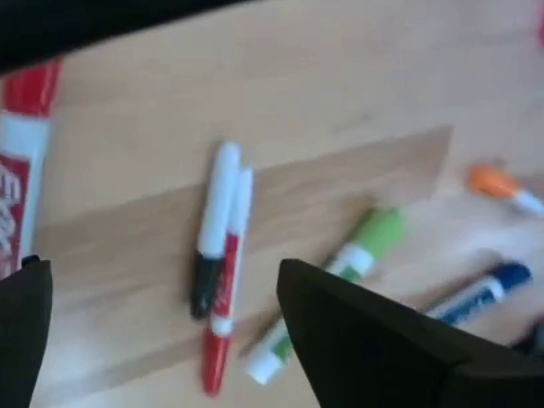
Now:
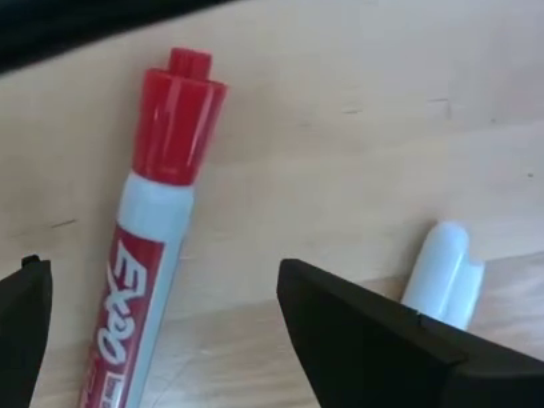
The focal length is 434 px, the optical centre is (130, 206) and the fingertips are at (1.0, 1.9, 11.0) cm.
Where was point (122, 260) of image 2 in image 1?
[1, 177]
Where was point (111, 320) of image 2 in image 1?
out of view
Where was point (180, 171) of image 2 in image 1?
[37, 108]
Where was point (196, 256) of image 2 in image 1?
[57, 175]
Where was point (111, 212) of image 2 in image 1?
out of view
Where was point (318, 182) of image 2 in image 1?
[136, 116]
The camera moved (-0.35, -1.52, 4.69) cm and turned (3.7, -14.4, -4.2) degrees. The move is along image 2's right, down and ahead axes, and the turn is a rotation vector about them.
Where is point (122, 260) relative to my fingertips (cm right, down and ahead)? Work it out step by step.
Same point in image 1: (1, 177)
Lens distortion: small
With the camera's turn undone = (1, 177) rotated by (-3.7, 14.4, 4.2) degrees = (115, 201)
Shift in y = 201 - 260 = -59 px
Pixels from centre = 201 - 206 = -5 px
Depth = (focal length * move down - pixels from centre * move ahead) / shift = (434 * (-1.52) - (-5) * 4.69) / (-59) = (-659.68 - (-23.45)) / (-59) = -636.23 / (-59) = 10.8 cm
Right of the camera = (x - centre x) * depth / focal length = (122 - 130) * 10.8 / 434 = -0.2 cm
Down from the camera = (y - centre y) * depth / focal length = (260 - 206) * 10.8 / 434 = 1.3 cm
From the fingertips = (right, down, depth) - fingertips = (-0.2, 1.3, 10.8) - (1.0, 1.9, 11.0) = (-1.2, -0.6, -0.2) cm
Is that point where the fingertips would close? yes
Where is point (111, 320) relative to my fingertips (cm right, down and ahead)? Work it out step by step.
Same point in image 1: out of view, so can't triangulate
Depth by eye ≈ 10.9 cm
Right of the camera = (x - centre x) * depth / focal length = (111 - 130) * 10.9 / 434 = -0.5 cm
Down from the camera = (y - centre y) * depth / focal length = (320 - 206) * 10.9 / 434 = 2.9 cm
From the fingertips = (right, down, depth) - fingertips = (-0.5, 2.9, 10.9) - (1.0, 1.9, 11.0) = (-1.5, 1.0, -0.1) cm
Is that point where the fingertips would close? yes
